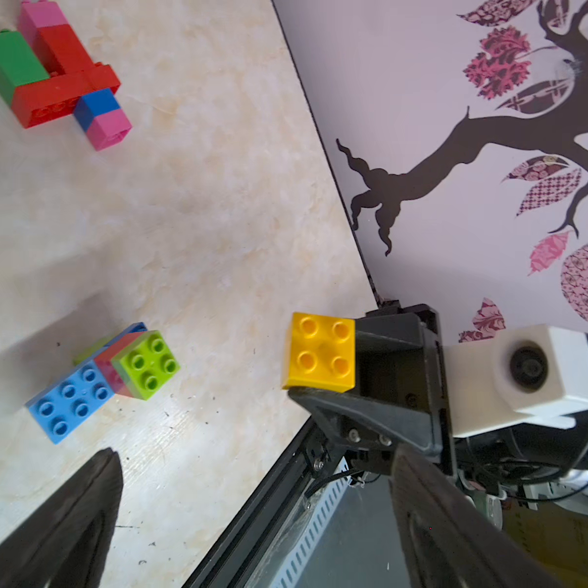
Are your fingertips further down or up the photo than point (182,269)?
Down

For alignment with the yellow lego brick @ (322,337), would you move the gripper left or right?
Right

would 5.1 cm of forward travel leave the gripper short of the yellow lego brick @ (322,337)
Yes

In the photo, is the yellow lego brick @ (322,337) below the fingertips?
No

